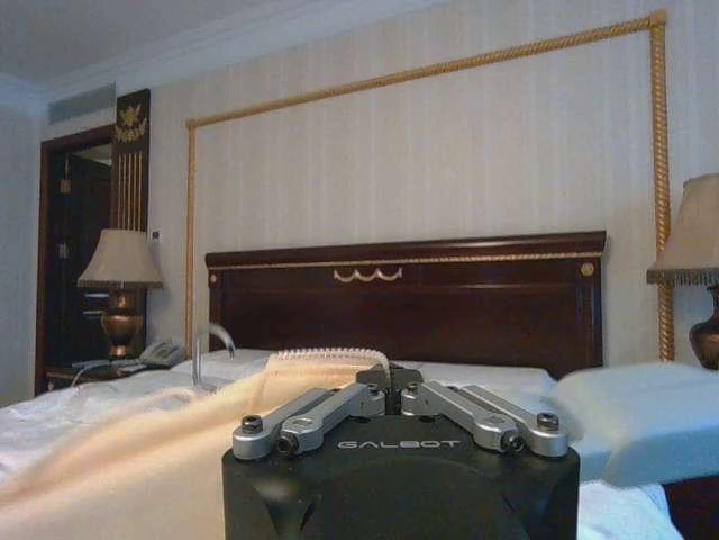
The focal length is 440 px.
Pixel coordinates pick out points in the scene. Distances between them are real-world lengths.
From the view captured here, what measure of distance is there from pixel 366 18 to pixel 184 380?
6.112 ft

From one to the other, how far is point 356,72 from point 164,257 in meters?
1.569

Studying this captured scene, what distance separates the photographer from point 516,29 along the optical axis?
1.855 m

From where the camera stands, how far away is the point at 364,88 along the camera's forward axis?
2.150 metres

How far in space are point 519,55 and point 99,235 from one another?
3067 millimetres

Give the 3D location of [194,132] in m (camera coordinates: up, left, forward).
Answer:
(0.857, 0.994, 2.626)

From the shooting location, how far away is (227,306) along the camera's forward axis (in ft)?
7.911

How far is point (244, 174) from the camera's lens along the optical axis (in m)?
2.452

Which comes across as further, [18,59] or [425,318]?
[18,59]

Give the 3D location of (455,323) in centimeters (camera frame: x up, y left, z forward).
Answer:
(-19.9, -39.5, 186.7)

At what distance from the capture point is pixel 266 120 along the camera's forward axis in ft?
7.873

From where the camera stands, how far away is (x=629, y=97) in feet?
5.471

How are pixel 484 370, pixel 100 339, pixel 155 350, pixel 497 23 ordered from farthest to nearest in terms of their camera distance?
pixel 100 339, pixel 155 350, pixel 497 23, pixel 484 370

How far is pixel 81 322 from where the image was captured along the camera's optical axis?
334.1 centimetres

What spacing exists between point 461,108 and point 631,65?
65.3cm

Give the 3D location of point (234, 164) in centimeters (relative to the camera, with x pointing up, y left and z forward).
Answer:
(62.6, 71.8, 248.7)

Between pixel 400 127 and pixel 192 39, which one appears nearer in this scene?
pixel 400 127

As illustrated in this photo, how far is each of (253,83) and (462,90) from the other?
1188 millimetres

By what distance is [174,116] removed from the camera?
270.7cm

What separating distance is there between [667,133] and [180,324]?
2.553 metres

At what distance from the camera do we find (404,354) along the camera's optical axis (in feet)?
6.432

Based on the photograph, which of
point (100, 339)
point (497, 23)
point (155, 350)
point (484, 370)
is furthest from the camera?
point (100, 339)

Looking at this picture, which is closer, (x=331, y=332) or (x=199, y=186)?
(x=331, y=332)
